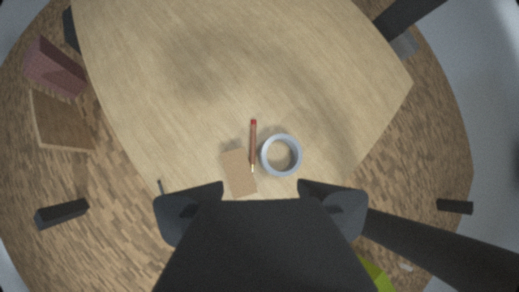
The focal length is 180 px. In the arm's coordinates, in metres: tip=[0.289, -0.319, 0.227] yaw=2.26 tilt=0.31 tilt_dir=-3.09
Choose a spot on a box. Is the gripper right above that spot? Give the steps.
Box: pixel (238, 173)
Where the gripper would land: (238, 171)
Offset right in the picture ~ 0.000 m
Offset up in the picture ~ -0.004 m
Picture right, in the arm's axes = (cos(yaw), sin(yaw)) = (cos(2.26), sin(2.26)) = (-0.636, 0.772)
Picture up, in the arm's axes = (-sin(yaw), cos(yaw)) = (-0.772, -0.636)
Move = offset right * picture right + offset up * picture up = 0.000 * (-0.636, 0.772) + (-0.004) * (-0.772, -0.636) = (0.003, 0.003) m
New position = tip + move = (0.289, -0.319) + (0.003, 0.003) = (0.292, -0.316) m
Length of the move = sqrt(0.003**2 + 0.003**2) = 0.004 m
Lined up (within 0.02 m)? 0.004 < 0.02, so yes
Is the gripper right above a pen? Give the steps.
Pen: pixel (160, 186)
Where the gripper would land: (238, 171)
Offset right in the picture ~ -0.185 m
Offset up in the picture ~ -0.038 m
Picture right, in the arm's axes = (cos(yaw), sin(yaw)) = (cos(2.26), sin(2.26)) = (-0.636, 0.772)
Picture up, in the arm's axes = (-sin(yaw), cos(yaw)) = (-0.772, -0.636)
Move = offset right * picture right + offset up * picture up = -0.185 * (-0.636, 0.772) + (-0.038) * (-0.772, -0.636) = (0.147, -0.119) m
New position = tip + move = (0.289, -0.319) + (0.147, -0.119) = (0.436, -0.438) m
Length of the move = sqrt(0.147**2 + (-0.119)**2) = 0.189 m
Lined up (within 0.02 m)? 0.189 >= 0.02, so no
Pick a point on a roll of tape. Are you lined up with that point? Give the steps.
Roll of tape: pixel (293, 152)
Where the gripper would land: (238, 171)
Offset right in the picture ~ 0.136 m
Offset up in the picture ~ 0.039 m
Picture right, in the arm's axes = (cos(yaw), sin(yaw)) = (cos(2.26), sin(2.26)) = (-0.636, 0.772)
Picture up, in the arm's axes = (-sin(yaw), cos(yaw)) = (-0.772, -0.636)
Move = offset right * picture right + offset up * picture up = 0.136 * (-0.636, 0.772) + 0.039 * (-0.772, -0.636) = (-0.117, 0.080) m
New position = tip + move = (0.289, -0.319) + (-0.117, 0.080) = (0.172, -0.239) m
Length of the move = sqrt((-0.117)**2 + 0.080**2) = 0.142 m
Lined up (within 0.02 m)? 0.142 >= 0.02, so no
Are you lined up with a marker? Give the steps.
Marker: pixel (252, 143)
Where the gripper would land: (238, 171)
Offset right in the picture ~ 0.037 m
Offset up in the picture ~ 0.061 m
Picture right, in the arm's axes = (cos(yaw), sin(yaw)) = (cos(2.26), sin(2.26)) = (-0.636, 0.772)
Picture up, in the arm's axes = (-sin(yaw), cos(yaw)) = (-0.772, -0.636)
Move = offset right * picture right + offset up * picture up = 0.037 * (-0.636, 0.772) + 0.061 * (-0.772, -0.636) = (-0.071, -0.010) m
New position = tip + move = (0.289, -0.319) + (-0.071, -0.010) = (0.218, -0.329) m
Length of the move = sqrt((-0.071)**2 + (-0.010)**2) = 0.072 m
Lined up (within 0.02 m)? 0.072 >= 0.02, so no
